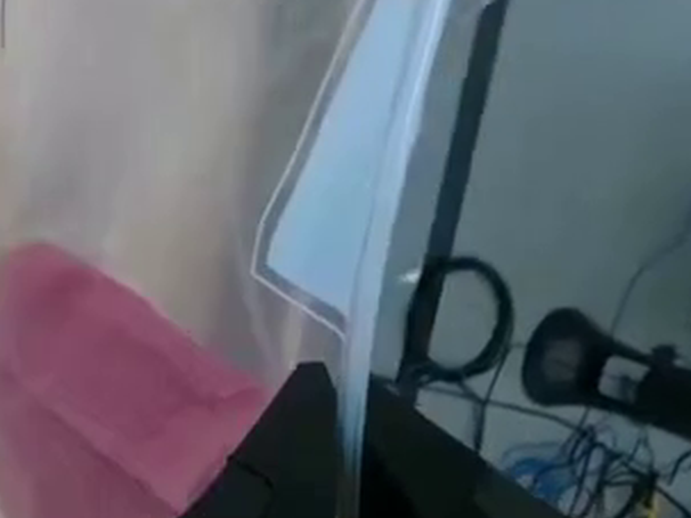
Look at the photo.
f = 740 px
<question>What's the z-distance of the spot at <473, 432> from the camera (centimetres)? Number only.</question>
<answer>172.9</answer>
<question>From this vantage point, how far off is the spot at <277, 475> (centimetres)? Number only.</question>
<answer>7.1</answer>
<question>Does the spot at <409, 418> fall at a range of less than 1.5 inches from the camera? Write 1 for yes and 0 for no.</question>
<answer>0</answer>
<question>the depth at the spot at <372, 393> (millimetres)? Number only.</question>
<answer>95</answer>
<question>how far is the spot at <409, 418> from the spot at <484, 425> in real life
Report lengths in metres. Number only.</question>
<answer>1.727</answer>
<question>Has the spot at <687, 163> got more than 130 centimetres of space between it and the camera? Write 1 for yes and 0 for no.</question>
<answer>1</answer>
